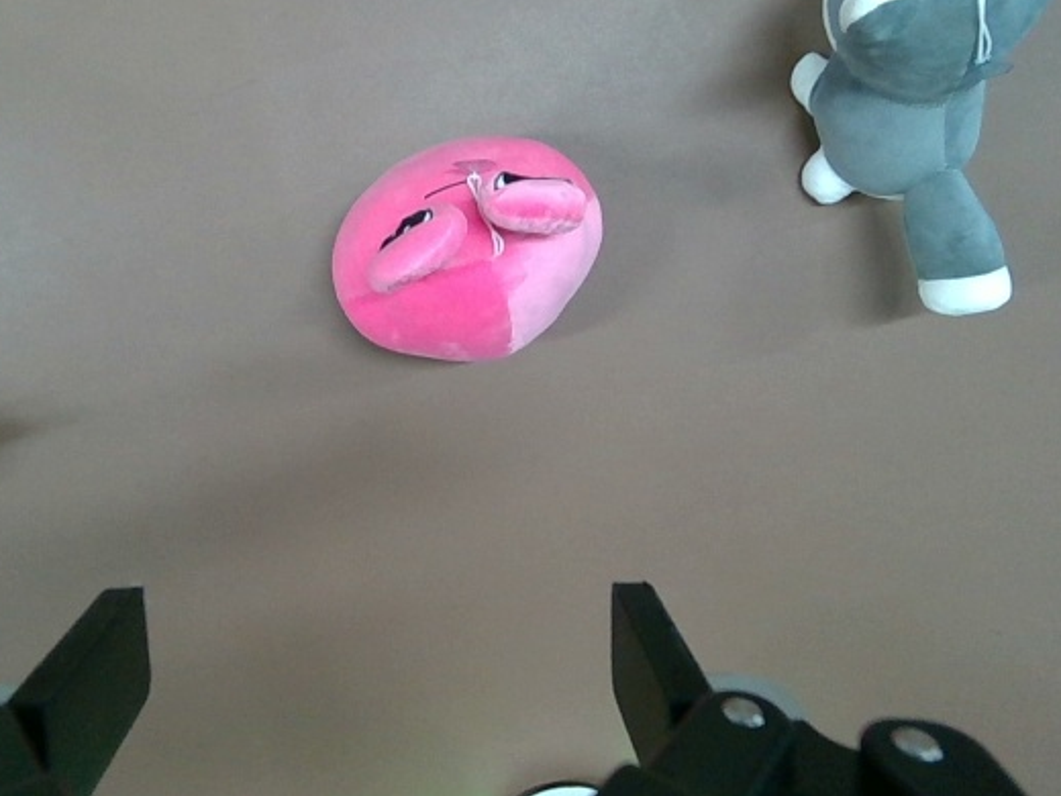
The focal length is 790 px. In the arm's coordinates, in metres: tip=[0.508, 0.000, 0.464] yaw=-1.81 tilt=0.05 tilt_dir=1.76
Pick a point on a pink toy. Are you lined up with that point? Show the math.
Pink toy: pixel (468, 258)
Going straight down, the gripper lands at: (435, 330)
Error right in the image ~ 0.021 m
Error up in the image ~ 0.049 m
Image right, in the arm's axes = (cos(yaw), sin(yaw)) = (cos(-1.81), sin(-1.81)) = (-0.237, -0.972)
Image up, in the arm's axes = (-sin(yaw), cos(yaw)) = (0.972, -0.237)
Move = error right * image right + error up * image up = 0.021 * (-0.237, -0.972) + 0.049 * (0.972, -0.237) = (0.043, -0.032) m
New position = tip + move = (0.508, 0.000) + (0.043, -0.032) = (0.551, -0.032) m
Length of the move = sqrt(0.043**2 + (-0.032)**2) = 0.054 m
Lined up (within 0.02 m)? 0.054 >= 0.02, so no
